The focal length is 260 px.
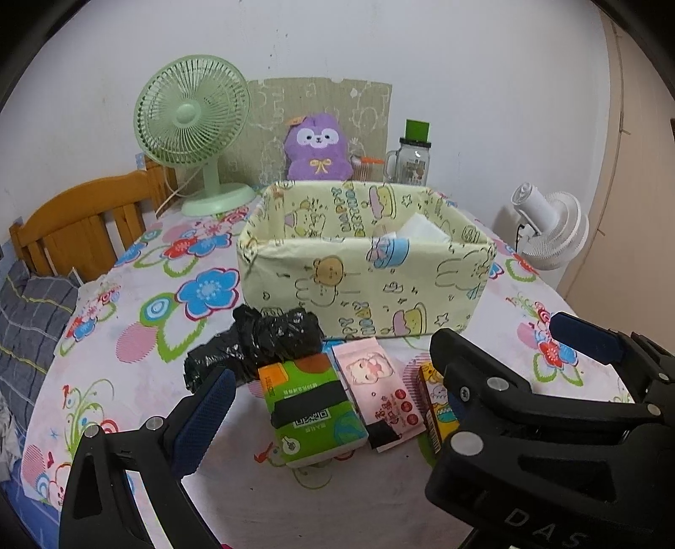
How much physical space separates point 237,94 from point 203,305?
35.9 cm

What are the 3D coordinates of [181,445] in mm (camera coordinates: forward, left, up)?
(60, 50, -47)

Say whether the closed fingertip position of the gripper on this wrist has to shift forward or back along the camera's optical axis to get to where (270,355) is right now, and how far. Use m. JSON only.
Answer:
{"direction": "forward", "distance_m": 0.039}

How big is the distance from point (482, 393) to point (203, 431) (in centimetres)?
9.4

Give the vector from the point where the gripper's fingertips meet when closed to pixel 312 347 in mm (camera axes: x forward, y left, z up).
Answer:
(49, 19, -2)

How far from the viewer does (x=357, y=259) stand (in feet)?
0.550

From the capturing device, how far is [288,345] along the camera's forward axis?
169 mm

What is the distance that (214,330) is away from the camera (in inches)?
9.04

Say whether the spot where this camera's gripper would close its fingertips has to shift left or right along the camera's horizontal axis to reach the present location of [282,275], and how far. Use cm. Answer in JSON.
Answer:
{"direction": "left", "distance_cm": 3.8}

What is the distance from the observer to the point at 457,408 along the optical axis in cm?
7.9

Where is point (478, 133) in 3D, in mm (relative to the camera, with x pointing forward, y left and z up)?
(587, -415, 483)

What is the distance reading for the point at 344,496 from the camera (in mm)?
127

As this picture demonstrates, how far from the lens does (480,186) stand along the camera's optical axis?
698 mm

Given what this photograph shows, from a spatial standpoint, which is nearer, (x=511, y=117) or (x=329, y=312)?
(x=329, y=312)

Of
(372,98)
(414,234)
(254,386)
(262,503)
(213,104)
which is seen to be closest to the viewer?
(262,503)

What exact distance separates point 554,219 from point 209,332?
0.897 m

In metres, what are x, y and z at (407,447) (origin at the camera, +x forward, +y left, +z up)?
(0.154, -0.047, -0.106)

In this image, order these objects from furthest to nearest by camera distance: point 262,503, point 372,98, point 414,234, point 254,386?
point 372,98
point 414,234
point 254,386
point 262,503

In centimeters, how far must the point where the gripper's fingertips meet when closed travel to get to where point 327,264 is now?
6.6

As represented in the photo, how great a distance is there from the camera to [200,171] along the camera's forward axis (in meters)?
0.550

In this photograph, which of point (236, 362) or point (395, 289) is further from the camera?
point (395, 289)

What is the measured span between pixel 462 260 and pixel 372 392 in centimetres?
11.8

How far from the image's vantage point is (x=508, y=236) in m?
0.837

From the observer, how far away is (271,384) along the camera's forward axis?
16.4 cm

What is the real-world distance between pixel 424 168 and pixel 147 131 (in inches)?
22.49

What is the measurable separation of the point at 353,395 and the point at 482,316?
0.576 feet
